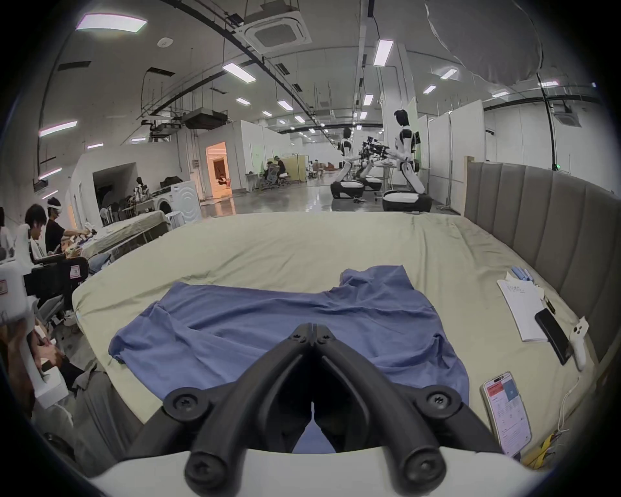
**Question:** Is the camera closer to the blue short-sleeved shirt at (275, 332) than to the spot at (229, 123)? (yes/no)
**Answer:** yes

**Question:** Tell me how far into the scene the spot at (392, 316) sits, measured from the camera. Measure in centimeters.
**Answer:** It's 30.5 cm away.

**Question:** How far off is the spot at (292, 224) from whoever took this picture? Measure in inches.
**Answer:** Maybe 35.7 in.

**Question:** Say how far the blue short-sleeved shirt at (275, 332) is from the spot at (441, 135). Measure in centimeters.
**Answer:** Roughly 406.9 cm.

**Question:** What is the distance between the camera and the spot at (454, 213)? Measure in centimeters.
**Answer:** 251.4 cm.

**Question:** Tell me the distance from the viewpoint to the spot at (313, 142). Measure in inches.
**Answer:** Maybe 293.6 in.

